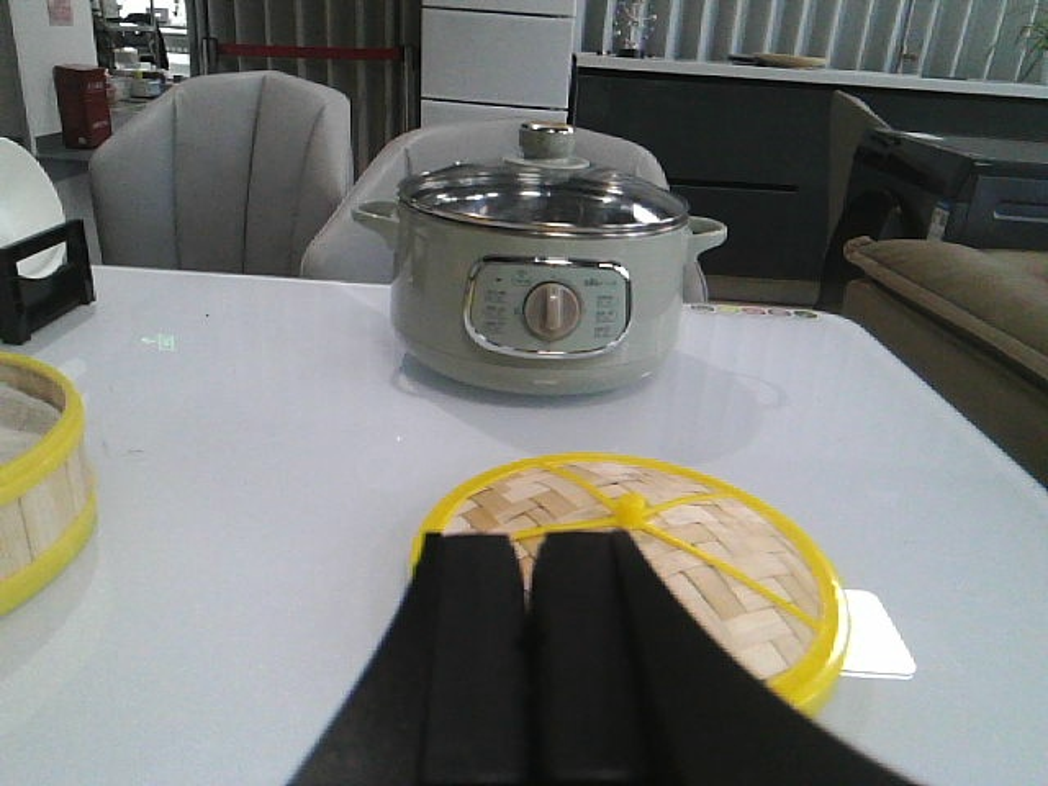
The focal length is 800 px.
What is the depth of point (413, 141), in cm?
103.3
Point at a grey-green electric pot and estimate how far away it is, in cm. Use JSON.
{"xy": [541, 279], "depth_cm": 56.4}
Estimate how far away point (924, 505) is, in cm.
52.8
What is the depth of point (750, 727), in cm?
7.7
